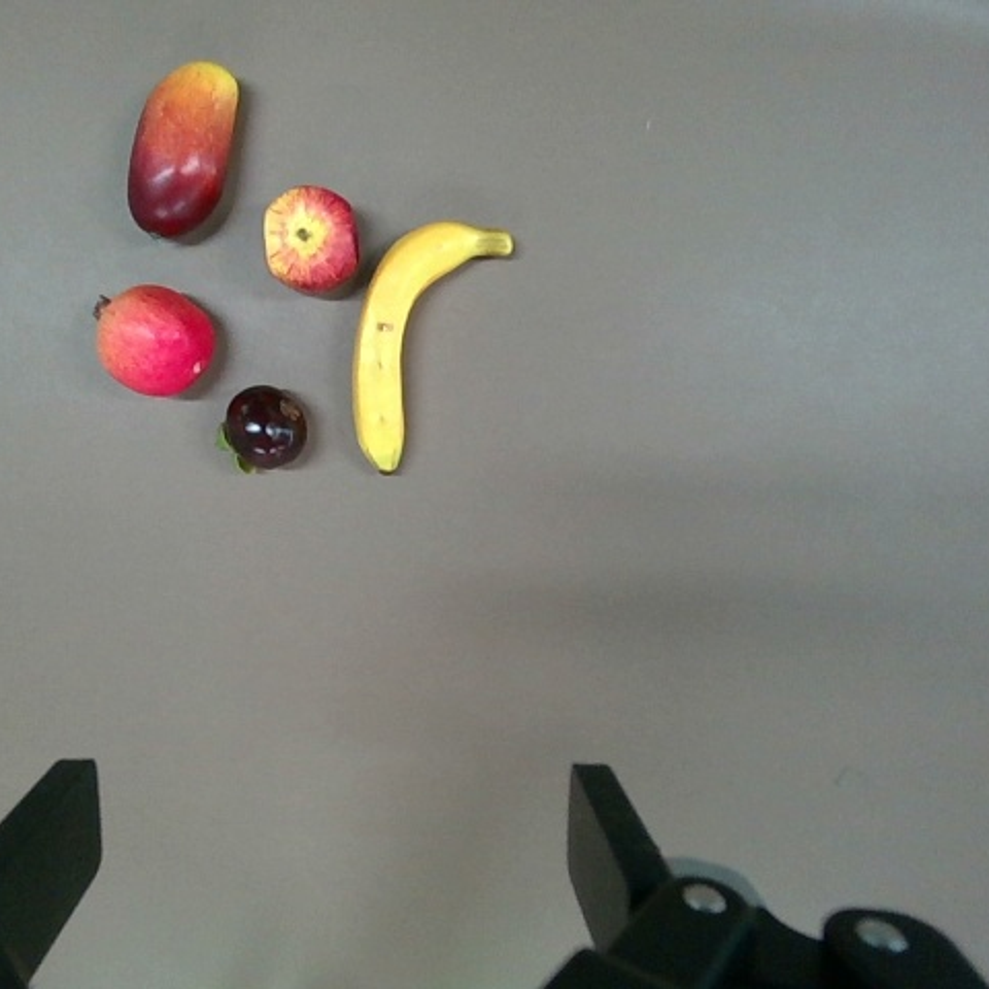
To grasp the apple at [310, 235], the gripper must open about 6.2 cm.
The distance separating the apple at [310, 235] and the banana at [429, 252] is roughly 8.5 cm.
